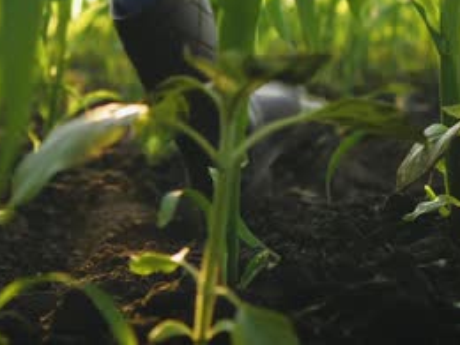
Out of the rubber boot at [168, 59] and the backlit leaf at [71, 147], the one further from the camera is the rubber boot.
